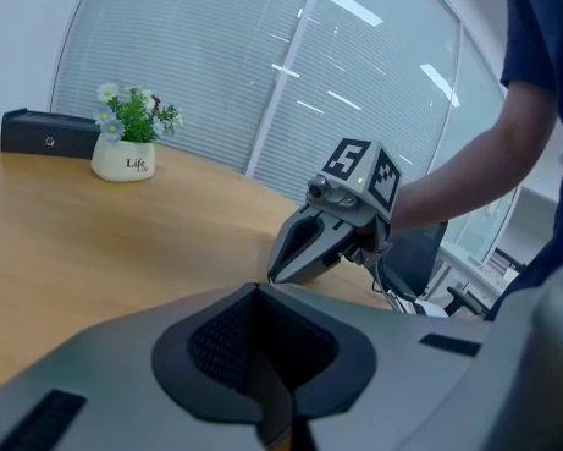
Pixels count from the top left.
### The spot at pixel <331, 135> — depth (mm)? Answer in JSON.
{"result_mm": 801}

### The spot at pixel <126, 202> — depth (mm)? Answer in JSON.
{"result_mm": 223}

### The spot at pixel <130, 108> — depth (mm)? Answer in JSON.
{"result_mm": 200}

### The spot at pixel <337, 83> — depth (mm)? Answer in JSON.
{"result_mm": 688}

### The spot at pixel <269, 215> — depth (mm)? Answer in JSON.
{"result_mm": 410}

### The spot at pixel <128, 307> — depth (mm)? Answer in JSON.
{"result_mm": 119}

### Estimate the distance between the camera and the spot at pixel <334, 127>. [mm] Answer in JSON.
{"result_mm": 786}

